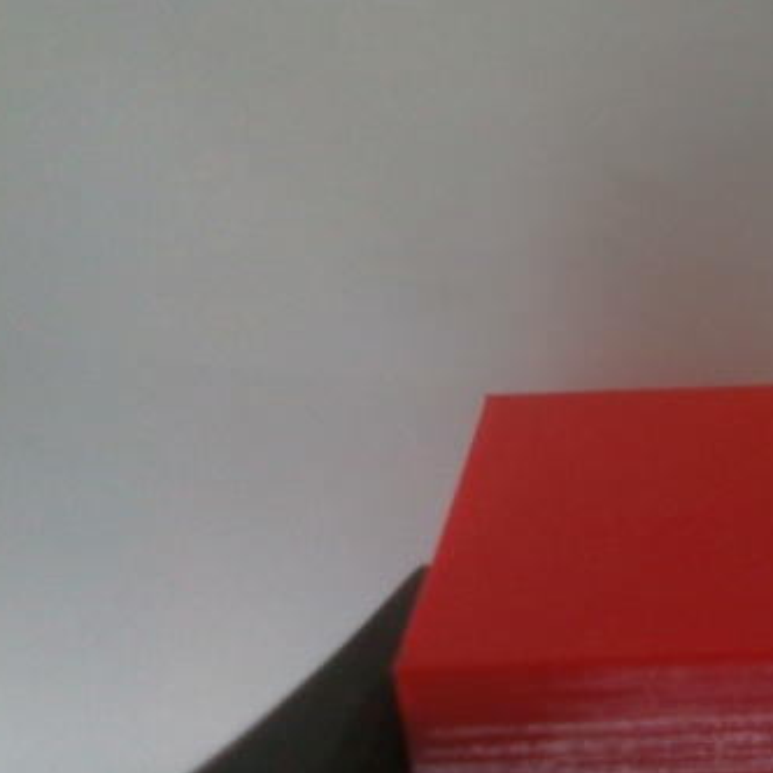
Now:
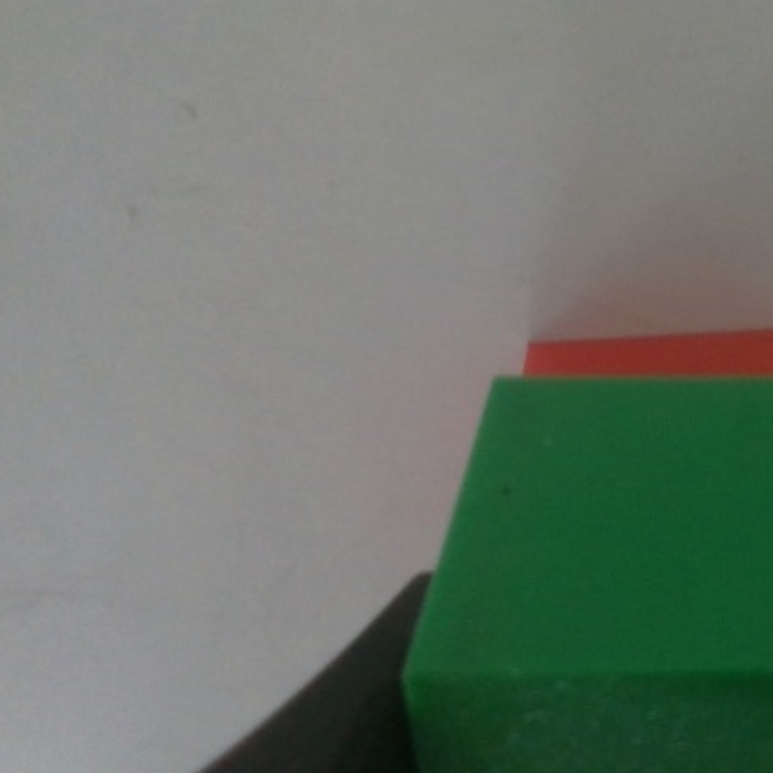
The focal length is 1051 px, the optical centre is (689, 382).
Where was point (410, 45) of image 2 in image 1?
out of view
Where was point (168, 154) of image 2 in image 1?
out of view
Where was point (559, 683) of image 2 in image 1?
moved
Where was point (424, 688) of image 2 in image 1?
on the gripper
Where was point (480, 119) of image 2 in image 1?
out of view
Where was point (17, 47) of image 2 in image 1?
out of view
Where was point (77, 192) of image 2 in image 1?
out of view
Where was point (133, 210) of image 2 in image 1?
out of view
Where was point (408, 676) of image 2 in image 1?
on the gripper
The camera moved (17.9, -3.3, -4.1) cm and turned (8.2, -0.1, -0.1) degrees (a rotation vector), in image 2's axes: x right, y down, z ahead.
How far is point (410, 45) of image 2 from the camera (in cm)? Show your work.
Same point in image 1: out of view, so can't triangulate
Depth by eye ≈ 16.9 cm
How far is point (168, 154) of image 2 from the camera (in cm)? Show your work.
Same point in image 1: out of view, so can't triangulate
Depth by eye ≈ 17.0 cm
